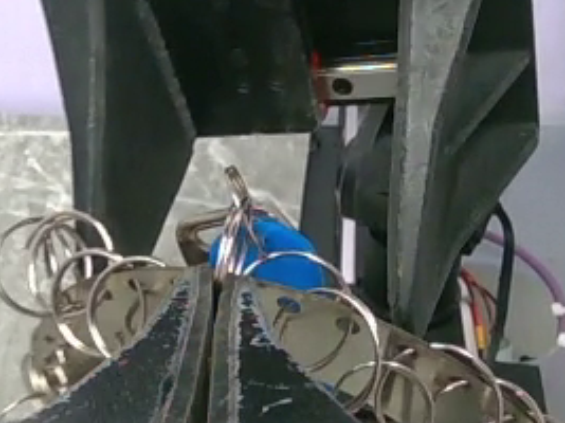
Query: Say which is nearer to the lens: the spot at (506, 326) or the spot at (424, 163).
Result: The spot at (424, 163).
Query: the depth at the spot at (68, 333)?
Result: 6.7 inches.
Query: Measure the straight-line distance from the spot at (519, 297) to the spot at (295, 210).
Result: 7.3 inches.
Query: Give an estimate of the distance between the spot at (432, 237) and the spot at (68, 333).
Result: 3.0 inches.
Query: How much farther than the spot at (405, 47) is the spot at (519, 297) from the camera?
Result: 15.7 inches.
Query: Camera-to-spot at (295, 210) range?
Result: 26.0 inches.
